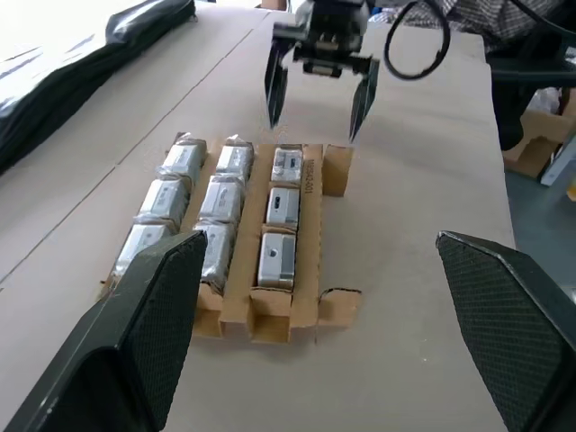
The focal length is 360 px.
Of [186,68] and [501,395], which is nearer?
[501,395]

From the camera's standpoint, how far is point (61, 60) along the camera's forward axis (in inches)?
17.09

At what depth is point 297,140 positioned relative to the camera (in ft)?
1.273

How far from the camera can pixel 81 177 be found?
1.126 ft

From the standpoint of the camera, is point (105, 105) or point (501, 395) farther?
point (105, 105)

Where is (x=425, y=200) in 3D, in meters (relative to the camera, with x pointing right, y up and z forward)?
(0.131, 0.017, 0.333)

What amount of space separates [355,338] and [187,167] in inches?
7.21

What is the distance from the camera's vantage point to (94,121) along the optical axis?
0.409 m

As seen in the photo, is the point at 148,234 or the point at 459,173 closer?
the point at 148,234

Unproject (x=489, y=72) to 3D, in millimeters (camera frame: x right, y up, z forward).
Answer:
(294, 213, 507)

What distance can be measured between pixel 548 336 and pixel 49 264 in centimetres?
31.5

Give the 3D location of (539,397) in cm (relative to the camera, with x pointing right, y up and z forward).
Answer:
(4.4, -3.1, 6.1)

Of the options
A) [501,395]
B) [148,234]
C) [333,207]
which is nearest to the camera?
[501,395]

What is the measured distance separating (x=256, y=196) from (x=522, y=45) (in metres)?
0.917

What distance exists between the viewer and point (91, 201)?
0.322m

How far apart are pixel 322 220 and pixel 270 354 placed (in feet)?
0.419

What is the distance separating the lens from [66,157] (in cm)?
36.3

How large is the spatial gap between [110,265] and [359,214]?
212 millimetres

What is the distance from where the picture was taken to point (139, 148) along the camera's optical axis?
1.243ft

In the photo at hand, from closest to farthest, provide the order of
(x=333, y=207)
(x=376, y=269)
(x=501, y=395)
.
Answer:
(x=501, y=395) → (x=376, y=269) → (x=333, y=207)

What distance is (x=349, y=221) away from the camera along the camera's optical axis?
1.031 ft

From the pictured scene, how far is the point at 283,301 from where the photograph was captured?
0.223 m

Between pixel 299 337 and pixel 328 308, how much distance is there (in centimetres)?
3.0
